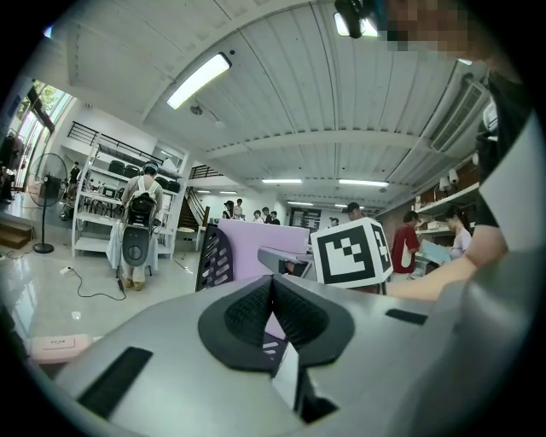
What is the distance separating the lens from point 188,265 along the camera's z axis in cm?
230.1

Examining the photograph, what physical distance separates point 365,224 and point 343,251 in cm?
3.4

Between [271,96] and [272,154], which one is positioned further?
[272,154]

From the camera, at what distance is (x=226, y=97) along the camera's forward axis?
151.6cm

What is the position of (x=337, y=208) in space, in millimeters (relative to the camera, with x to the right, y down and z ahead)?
(2527, -192, 4540)

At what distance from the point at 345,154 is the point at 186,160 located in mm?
3817

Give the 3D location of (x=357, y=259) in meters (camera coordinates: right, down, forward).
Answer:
(0.082, 0.044, 0.104)

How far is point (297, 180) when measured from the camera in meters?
3.351

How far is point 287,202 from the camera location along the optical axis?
477.3cm

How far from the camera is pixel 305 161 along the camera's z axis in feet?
10.102

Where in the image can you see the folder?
(260, 246)

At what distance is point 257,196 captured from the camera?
462.4 centimetres

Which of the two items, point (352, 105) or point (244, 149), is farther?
point (244, 149)

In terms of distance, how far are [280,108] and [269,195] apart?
301.6 cm

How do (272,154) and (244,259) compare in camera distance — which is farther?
(272,154)

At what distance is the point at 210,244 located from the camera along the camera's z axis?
0.296 m

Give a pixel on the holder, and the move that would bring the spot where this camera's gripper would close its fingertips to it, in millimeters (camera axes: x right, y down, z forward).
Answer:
(215, 256), offset (-138, 48, 171)

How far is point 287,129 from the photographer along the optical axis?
82.94 inches

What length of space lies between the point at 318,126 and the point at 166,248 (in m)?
3.939
